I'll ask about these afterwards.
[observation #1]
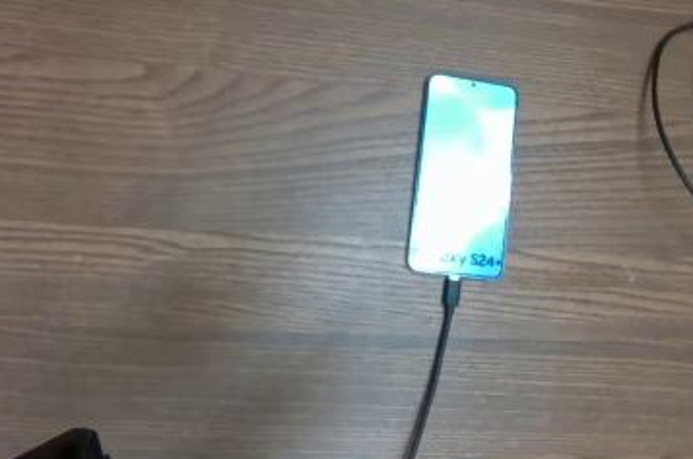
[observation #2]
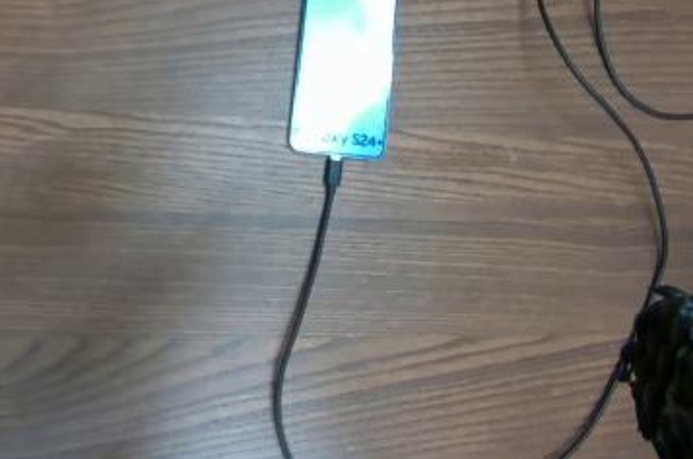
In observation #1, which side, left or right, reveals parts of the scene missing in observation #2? Left
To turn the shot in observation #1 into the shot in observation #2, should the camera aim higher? No
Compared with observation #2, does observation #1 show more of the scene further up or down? Up
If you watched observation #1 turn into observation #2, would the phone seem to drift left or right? Left
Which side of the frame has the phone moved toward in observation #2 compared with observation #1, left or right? Left
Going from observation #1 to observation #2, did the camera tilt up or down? Down
